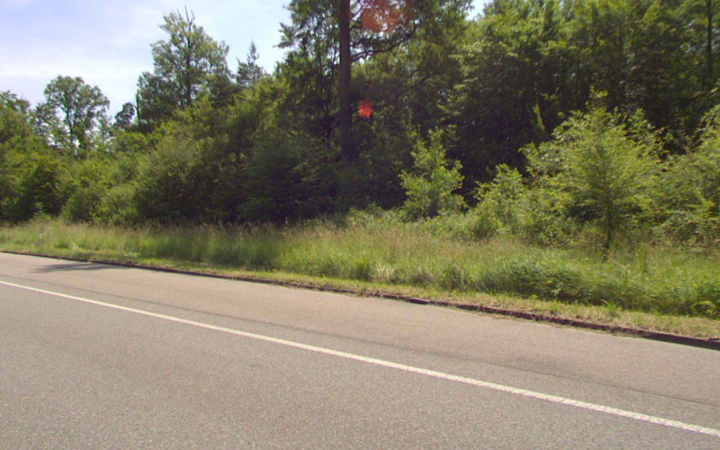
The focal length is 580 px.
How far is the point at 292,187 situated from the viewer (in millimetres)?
23820

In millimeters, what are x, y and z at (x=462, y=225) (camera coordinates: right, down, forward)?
(3231, -6, 18436)

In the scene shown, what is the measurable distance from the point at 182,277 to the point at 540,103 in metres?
19.0

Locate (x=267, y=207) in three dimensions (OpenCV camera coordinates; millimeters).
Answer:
(-3702, -682, 22930)

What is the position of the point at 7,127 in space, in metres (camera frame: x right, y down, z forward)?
(-28.88, -7.73, 46.15)

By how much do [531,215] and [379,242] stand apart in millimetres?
5886

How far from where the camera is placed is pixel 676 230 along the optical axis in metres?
13.9

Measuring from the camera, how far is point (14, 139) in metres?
46.2

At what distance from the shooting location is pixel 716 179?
44.1 ft

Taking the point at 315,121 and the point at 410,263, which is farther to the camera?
the point at 315,121

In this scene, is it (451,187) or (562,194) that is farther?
(451,187)

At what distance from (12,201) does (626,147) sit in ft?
133

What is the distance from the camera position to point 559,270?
1109 cm

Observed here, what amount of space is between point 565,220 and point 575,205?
2.51 feet

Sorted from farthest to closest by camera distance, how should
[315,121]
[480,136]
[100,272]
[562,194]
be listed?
[315,121], [480,136], [562,194], [100,272]

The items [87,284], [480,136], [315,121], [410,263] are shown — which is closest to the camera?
[87,284]

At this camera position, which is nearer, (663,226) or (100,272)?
(663,226)

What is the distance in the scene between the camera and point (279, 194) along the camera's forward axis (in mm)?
23459

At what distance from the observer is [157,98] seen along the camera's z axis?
67.9 meters

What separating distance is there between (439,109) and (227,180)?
447 inches

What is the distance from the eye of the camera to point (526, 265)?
11.6m

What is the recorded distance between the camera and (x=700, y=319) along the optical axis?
922 cm

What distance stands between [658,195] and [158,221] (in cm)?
2186
